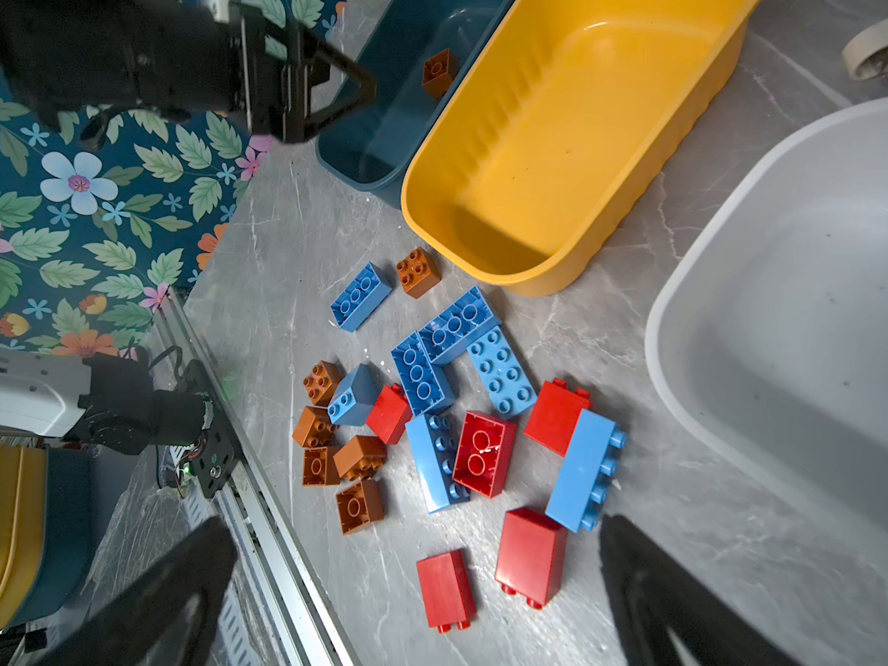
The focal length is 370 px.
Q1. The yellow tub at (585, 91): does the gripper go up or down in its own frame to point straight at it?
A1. up

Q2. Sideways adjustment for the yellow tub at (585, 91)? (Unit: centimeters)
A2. right 14.6 cm

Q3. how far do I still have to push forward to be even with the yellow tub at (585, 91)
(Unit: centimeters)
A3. about 29.4 cm

